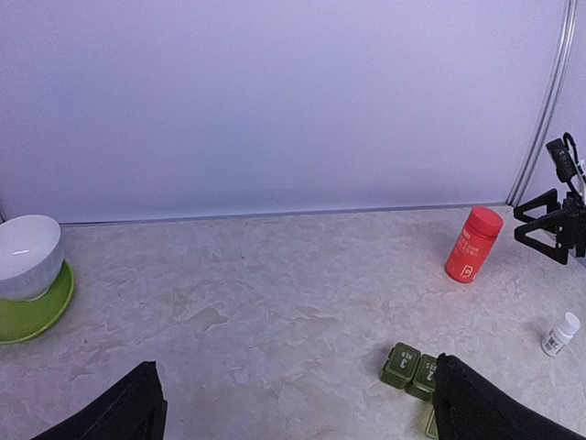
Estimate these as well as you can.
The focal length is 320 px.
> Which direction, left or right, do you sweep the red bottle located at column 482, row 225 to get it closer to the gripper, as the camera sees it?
left
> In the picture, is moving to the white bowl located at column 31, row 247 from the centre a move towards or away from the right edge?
away from
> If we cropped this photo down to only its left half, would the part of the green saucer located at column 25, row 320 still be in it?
yes
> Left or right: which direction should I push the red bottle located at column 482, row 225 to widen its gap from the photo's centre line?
right
